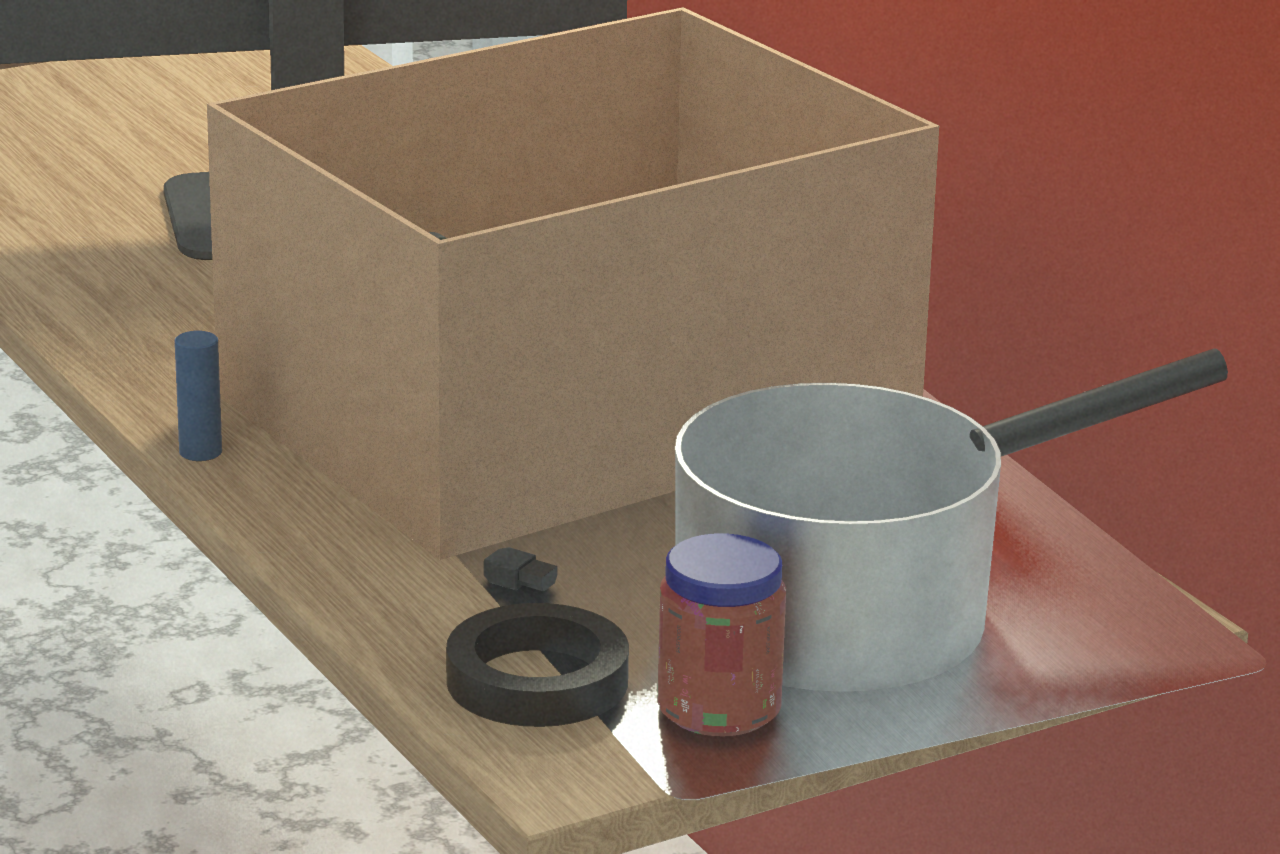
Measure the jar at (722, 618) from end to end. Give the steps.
Real span ≈ 11.8 cm
Edges: (718, 735), (725, 534)
Span in the image = sqrt((725 - 718)^2 + (735 - 534)^2) = 201 px
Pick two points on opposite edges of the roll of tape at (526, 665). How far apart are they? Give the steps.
Real span ≈ 10.8 cm
Edges: (446, 665), (628, 665)
Span in the image = 628 - 446 = 182 px
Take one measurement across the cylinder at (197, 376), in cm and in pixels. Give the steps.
Real span ≈ 9.0 cm
Edges: (195, 331), (201, 460)
Span in the image = sqrt((201 - 195)^2 + (460 - 331)^2) = 129 px
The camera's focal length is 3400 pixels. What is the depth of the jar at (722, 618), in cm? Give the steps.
Distance from the camera = focal length * real span / span in the image = 3400 * 11.8 / 201 = 199.6 cm
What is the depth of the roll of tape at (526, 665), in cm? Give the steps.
Distance from the camera = focal length * real span / span in the image = 3400 * 10.8 / 182 = 201.8 cm
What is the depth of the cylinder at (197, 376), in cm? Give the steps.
Distance from the camera = focal length * real span / span in the image = 3400 * 9.0 / 129 = 237.2 cm
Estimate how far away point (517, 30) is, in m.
2.707
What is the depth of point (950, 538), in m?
2.032
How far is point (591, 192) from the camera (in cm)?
254.3
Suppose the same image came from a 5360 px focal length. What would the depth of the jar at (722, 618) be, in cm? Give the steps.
Distance from the camera = focal length * real span / span in the image = 5360 * 11.8 / 201 = 314.7 cm
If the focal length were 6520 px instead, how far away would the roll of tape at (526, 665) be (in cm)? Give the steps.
Distance from the camera = focal length * real span / span in the image = 6520 * 10.8 / 182 = 386.9 cm
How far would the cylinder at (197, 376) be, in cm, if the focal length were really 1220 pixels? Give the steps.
Distance from the camera = focal length * real span / span in the image = 1220 * 9.0 / 129 = 85.1 cm
